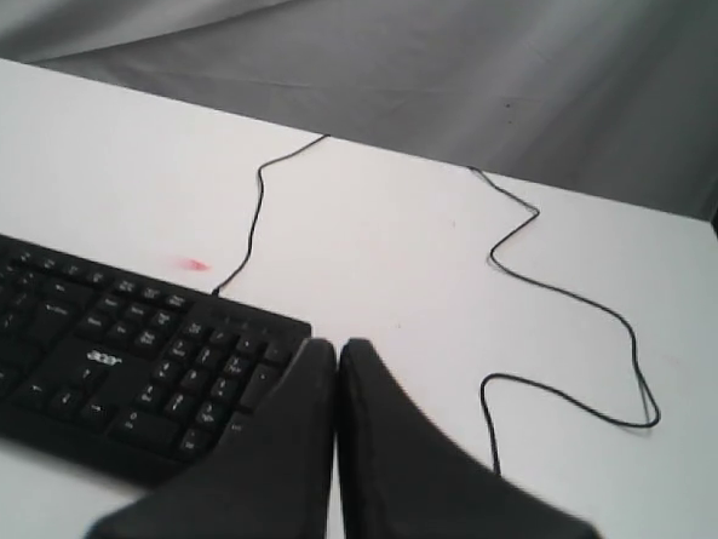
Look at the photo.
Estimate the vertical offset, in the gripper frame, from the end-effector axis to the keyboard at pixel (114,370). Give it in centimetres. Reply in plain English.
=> Shift 12.4 centimetres down.
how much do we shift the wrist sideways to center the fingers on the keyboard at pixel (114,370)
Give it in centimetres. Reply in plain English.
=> Maybe 13.0 centimetres to the left.
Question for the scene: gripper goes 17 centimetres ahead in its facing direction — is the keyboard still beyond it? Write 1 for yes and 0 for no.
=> 1
